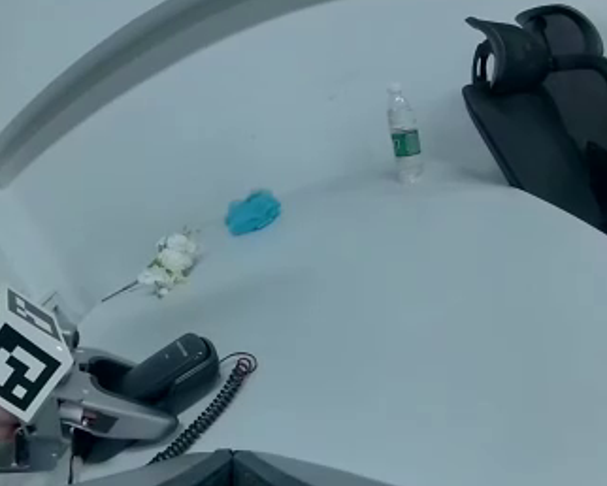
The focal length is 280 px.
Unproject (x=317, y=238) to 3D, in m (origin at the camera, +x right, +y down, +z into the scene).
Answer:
(0.027, -0.009, 0.565)

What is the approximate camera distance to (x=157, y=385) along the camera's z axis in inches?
8.64

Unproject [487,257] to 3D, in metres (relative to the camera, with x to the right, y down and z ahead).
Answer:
(0.240, 0.008, 0.362)

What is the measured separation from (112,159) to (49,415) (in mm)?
1134

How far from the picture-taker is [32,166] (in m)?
0.966

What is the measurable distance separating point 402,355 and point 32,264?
1652 mm

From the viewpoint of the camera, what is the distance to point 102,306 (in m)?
0.596

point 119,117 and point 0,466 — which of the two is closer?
point 0,466

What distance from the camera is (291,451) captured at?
0.612 feet

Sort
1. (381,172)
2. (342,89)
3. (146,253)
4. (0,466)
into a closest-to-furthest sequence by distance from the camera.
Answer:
1. (0,466)
2. (381,172)
3. (342,89)
4. (146,253)

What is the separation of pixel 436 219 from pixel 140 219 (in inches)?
42.04

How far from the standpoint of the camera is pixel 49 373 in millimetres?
137

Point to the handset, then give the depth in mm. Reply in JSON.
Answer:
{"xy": [174, 370], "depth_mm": 230}

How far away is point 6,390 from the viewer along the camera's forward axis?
113 mm

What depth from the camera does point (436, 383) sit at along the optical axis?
0.217 meters

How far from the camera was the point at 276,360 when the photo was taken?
0.946ft

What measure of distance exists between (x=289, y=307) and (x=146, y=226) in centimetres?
97.1
